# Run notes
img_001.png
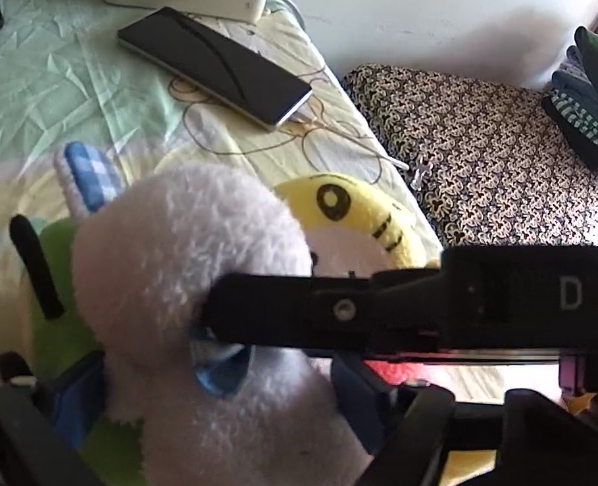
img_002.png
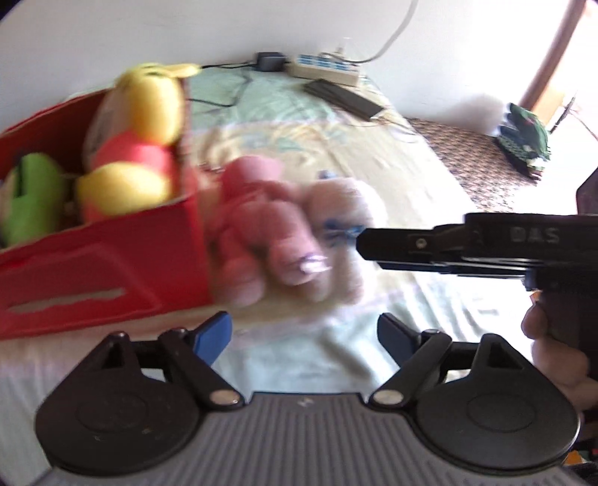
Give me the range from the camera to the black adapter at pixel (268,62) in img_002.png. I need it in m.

0.513

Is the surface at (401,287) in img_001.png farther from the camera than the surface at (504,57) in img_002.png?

nope

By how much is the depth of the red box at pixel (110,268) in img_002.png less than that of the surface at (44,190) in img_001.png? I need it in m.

0.129

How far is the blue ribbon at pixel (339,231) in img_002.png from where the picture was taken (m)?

0.240

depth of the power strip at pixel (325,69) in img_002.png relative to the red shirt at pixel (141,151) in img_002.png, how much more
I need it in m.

0.375

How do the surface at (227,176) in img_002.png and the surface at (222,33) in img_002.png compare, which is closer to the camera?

surface at (227,176) in img_002.png

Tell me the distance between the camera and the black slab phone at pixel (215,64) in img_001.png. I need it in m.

0.382

